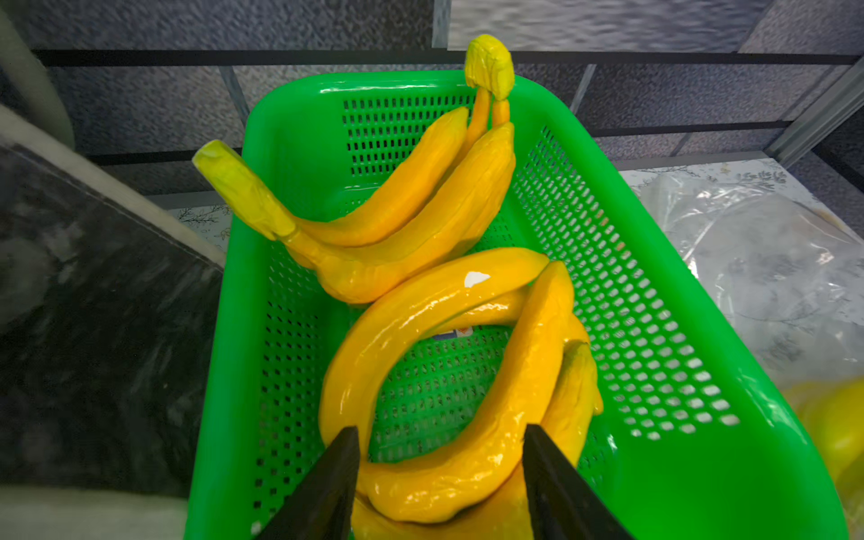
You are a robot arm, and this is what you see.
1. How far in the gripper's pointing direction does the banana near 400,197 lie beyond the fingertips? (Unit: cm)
17cm
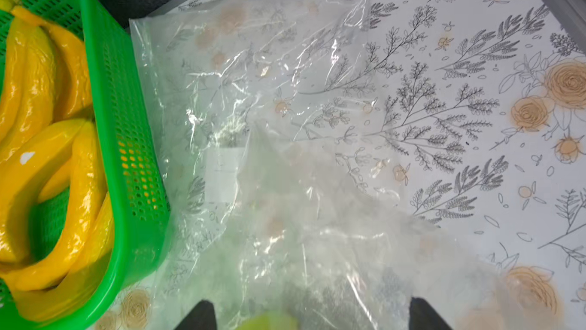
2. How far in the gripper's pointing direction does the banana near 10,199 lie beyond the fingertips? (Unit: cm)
19cm
